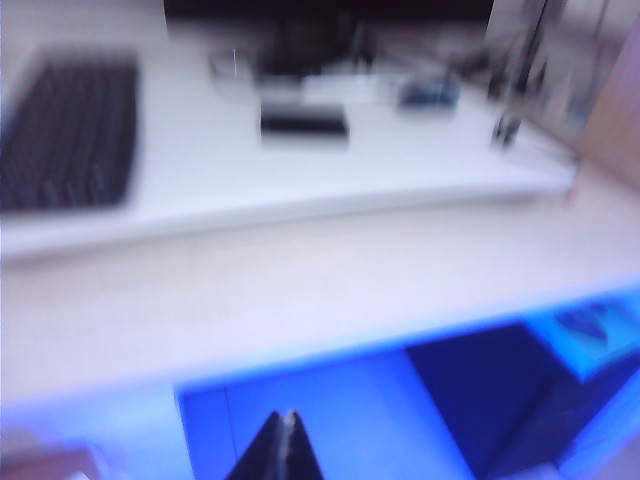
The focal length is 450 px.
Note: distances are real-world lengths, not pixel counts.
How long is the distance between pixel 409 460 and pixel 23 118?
3.395 feet

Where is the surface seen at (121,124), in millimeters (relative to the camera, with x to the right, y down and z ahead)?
(-236, -133, 520)

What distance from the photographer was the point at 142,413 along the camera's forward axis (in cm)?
60.0

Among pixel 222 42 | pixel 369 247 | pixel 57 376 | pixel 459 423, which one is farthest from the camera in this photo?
pixel 459 423

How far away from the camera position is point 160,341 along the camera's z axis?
389 mm

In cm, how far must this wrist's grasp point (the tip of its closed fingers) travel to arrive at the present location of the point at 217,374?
30.7

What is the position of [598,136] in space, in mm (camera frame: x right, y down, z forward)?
(432, -168, 730)

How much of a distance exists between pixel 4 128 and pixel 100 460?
438mm

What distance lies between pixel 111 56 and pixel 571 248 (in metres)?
0.688

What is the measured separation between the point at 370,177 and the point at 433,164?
0.093 m

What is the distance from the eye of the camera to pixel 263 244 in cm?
49.8

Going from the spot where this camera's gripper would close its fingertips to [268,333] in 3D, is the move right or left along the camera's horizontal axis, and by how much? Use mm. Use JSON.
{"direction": "left", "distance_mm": 45}

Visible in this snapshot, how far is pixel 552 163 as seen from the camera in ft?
1.969

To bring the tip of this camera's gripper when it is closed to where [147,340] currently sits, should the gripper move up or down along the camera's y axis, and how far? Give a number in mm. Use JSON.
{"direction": "down", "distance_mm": 47}

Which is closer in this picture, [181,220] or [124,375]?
[124,375]

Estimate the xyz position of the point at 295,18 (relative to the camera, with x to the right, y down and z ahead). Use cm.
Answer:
(-5.1, -34.5, 70.5)

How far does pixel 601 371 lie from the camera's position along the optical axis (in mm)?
791

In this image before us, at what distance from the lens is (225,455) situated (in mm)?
1058

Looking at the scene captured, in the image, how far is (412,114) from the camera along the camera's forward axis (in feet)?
2.217

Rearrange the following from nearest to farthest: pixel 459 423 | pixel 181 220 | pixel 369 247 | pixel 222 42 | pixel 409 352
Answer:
1. pixel 181 220
2. pixel 369 247
3. pixel 222 42
4. pixel 459 423
5. pixel 409 352

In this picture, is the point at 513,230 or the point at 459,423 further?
the point at 459,423

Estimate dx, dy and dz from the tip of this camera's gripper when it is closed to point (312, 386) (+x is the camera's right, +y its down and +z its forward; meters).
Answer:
(-0.034, 0.355, 1.134)

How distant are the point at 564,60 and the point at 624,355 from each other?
57.8cm

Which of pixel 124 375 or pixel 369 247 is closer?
pixel 124 375

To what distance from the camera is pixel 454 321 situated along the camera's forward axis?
1.475ft

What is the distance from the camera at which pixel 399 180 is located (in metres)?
0.528

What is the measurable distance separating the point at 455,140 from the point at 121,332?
1.556ft
